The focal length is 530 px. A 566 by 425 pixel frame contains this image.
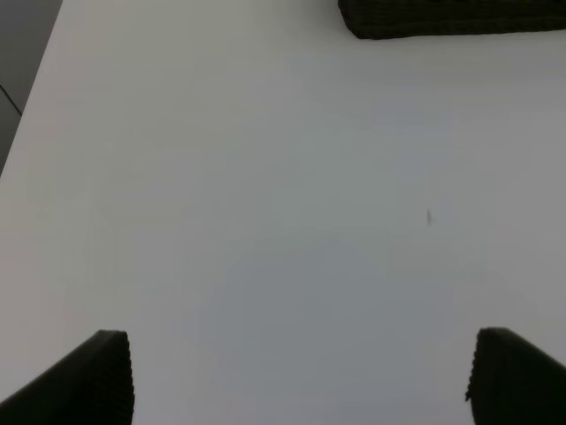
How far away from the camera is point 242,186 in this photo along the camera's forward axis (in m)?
0.41

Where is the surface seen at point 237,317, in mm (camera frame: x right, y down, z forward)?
(-34, 67, 355)

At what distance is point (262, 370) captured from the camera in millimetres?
337

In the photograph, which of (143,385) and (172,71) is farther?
(172,71)

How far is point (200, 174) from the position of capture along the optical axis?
415 millimetres

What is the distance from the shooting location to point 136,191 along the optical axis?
1.317 feet

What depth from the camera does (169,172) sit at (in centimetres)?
41.2

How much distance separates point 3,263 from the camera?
1.223 ft

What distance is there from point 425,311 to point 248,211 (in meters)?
0.14

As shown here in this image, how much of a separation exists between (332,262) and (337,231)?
26mm

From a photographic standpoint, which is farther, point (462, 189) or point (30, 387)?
point (462, 189)

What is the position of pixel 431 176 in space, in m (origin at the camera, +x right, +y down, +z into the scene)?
(0.109, -0.030, 0.413)

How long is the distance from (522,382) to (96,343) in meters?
0.08

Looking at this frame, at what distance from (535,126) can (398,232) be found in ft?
0.50

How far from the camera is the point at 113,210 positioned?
1.291 feet

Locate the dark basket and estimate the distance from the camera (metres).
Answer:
(451,17), 0.456 metres

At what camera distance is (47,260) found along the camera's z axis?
374mm

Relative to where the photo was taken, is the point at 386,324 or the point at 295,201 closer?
the point at 386,324
